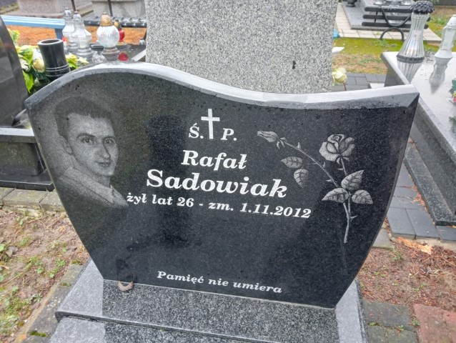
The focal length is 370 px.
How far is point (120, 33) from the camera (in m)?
3.275
